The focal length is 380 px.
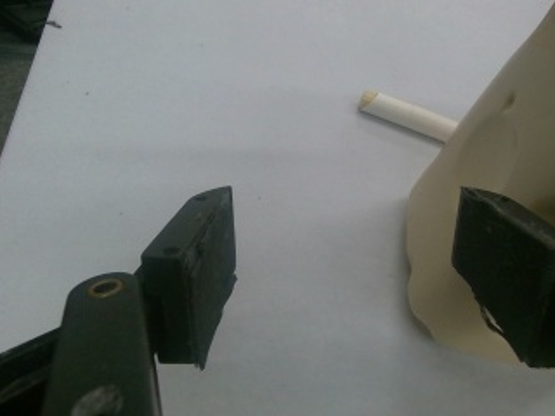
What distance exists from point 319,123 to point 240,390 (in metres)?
0.136

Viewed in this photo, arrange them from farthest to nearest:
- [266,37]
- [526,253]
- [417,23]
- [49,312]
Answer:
1. [417,23]
2. [266,37]
3. [49,312]
4. [526,253]

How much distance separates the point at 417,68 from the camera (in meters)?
0.248

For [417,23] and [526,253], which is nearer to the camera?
[526,253]

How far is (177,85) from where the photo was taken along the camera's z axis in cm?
20.3

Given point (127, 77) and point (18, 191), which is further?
point (127, 77)

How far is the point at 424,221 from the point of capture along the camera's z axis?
146mm

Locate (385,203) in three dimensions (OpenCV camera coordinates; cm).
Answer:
(5.4, -0.2, 18.2)

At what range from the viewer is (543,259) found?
0.064 m

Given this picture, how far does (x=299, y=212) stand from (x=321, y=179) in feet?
0.076

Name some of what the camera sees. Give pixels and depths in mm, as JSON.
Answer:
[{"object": "white stick", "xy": [408, 115], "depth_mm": 206}, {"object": "cup", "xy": [547, 130], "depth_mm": 89}]

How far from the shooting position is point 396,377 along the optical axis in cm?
13.7

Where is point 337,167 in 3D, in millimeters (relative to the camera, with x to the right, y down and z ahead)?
(31, -21, 190)

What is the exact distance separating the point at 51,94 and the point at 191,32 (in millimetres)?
87

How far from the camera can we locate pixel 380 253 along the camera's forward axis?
0.166 m

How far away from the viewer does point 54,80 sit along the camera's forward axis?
0.632 ft

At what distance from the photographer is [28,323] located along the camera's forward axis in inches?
5.16

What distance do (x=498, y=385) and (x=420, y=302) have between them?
0.046 metres
